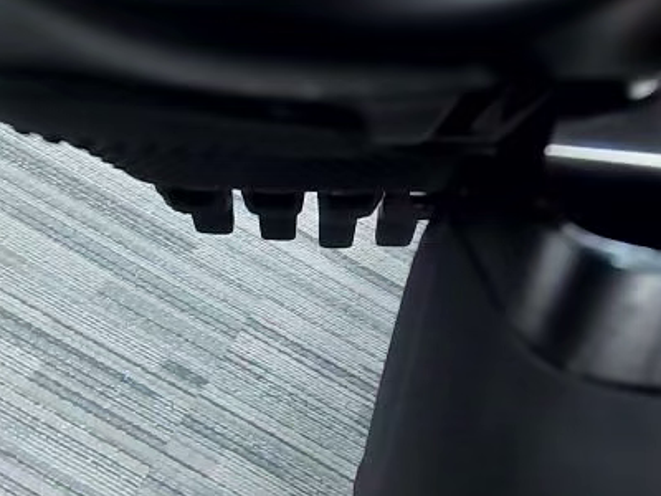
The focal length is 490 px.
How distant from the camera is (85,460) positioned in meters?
0.43

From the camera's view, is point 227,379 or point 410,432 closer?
point 410,432

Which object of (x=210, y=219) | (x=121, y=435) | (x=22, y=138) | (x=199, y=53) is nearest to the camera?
(x=199, y=53)

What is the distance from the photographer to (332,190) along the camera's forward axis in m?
0.08

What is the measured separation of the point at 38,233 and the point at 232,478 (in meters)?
0.33

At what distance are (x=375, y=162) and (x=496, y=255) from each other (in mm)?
19

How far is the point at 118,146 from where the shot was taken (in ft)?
0.21

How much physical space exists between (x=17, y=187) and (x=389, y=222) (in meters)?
0.56

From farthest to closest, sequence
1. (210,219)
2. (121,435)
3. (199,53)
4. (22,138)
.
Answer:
(22,138) → (121,435) → (210,219) → (199,53)

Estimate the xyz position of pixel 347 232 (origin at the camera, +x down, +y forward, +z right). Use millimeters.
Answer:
(-4, 129, 5)

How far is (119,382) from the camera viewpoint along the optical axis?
47.2 cm

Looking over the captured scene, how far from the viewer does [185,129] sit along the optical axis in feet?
0.18

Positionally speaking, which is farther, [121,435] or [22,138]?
[22,138]

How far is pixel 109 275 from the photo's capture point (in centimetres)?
52.0

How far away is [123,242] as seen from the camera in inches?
21.26

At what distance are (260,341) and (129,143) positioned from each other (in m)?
0.48

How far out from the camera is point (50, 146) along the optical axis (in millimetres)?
573

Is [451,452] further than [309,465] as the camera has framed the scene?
No

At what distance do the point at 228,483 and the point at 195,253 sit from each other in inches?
9.79

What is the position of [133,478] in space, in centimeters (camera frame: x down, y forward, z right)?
(21.4, 43.7, -18.4)

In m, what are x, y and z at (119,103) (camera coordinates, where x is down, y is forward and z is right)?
(-0.015, 0.051, -0.022)

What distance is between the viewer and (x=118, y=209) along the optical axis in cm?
55.8

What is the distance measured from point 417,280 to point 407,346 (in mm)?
10
